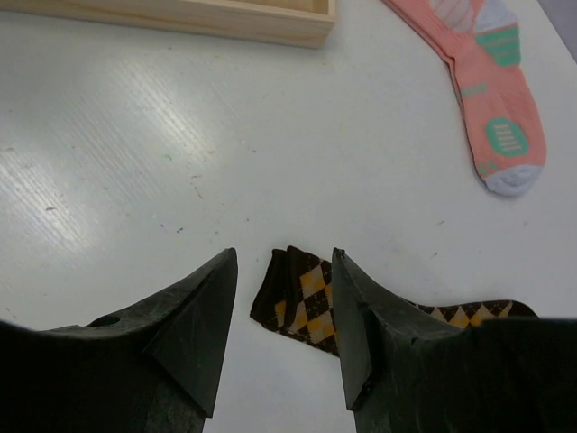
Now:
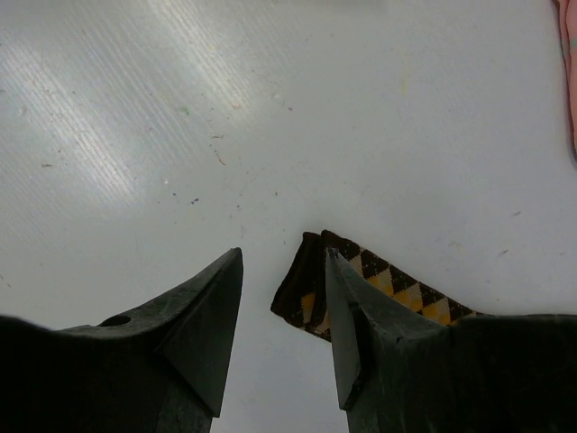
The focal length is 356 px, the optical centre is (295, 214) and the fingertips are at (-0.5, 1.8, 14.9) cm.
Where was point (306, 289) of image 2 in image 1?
[278, 297]
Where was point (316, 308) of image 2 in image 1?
[288, 313]
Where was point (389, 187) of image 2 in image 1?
[339, 208]
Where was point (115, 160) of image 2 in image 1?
[110, 200]
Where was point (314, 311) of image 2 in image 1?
[286, 316]
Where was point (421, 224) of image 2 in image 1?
[367, 236]
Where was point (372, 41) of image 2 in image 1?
[315, 96]
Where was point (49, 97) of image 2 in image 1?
[51, 153]
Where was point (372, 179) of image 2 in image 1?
[324, 203]
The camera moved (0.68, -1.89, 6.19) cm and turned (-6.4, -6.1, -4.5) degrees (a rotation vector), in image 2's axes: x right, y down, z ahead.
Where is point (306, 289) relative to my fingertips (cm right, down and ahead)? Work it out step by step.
Match in image 1: (278, 297)
Lens distortion: small
With the camera's turn undone = (278, 297) rotated by (6.4, 6.1, 4.5) degrees = (311, 256)
Shift in y = 256 - 289 = -33 px
Pixels from centre = 256 - 214 = 42 px
Depth = (focal length * move down - pixels from centre * move ahead) / shift = (356 * (-1.89) - 42 * 6.19) / (-33) = (-672.84 - 259.98) / (-33) = -932.82 / (-33) = 28.3 cm
Right of the camera = (x - centre x) * depth / focal length = (306 - 295) * 28.3 / 356 = 0.9 cm
Down from the camera = (y - centre y) * depth / focal length = (289 - 214) * 28.3 / 356 = 6.0 cm
From the fingertips = (right, down, depth) - fingertips = (0.9, 6.0, 28.3) - (-0.5, 1.8, 14.9) = (1.4, 4.2, 13.4) cm
Between the fingers? no
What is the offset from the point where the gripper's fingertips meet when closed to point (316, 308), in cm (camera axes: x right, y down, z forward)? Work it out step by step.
Match in image 1: (288, 313)
Lens distortion: small
With the camera's turn undone = (288, 313) rotated by (6.4, 6.1, 4.5) degrees = (320, 272)
Shift in y = 272 - 308 = -36 px
Pixels from centre = 272 - 214 = 58 px
Depth = (focal length * move down - pixels from centre * move ahead) / shift = (356 * (-1.89) - 58 * 6.19) / (-36) = (-672.84 - 359.02) / (-36) = -1031.86 / (-36) = 28.7 cm
Right of the camera = (x - centre x) * depth / focal length = (316 - 295) * 28.7 / 356 = 1.7 cm
Down from the camera = (y - centre y) * depth / focal length = (308 - 214) * 28.7 / 356 = 7.6 cm
From the fingertips = (right, down, depth) - fingertips = (1.7, 7.6, 28.7) - (-0.5, 1.8, 14.9) = (2.2, 5.8, 13.8) cm
Between the fingers? no
